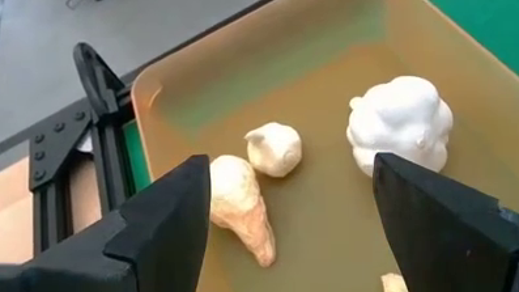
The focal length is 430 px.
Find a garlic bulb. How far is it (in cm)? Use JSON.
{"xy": [401, 117], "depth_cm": 21.9}
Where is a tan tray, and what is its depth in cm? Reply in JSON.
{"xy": [353, 32], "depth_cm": 31.3}
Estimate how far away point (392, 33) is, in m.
0.300
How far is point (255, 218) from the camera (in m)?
0.247
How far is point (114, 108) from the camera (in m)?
0.341
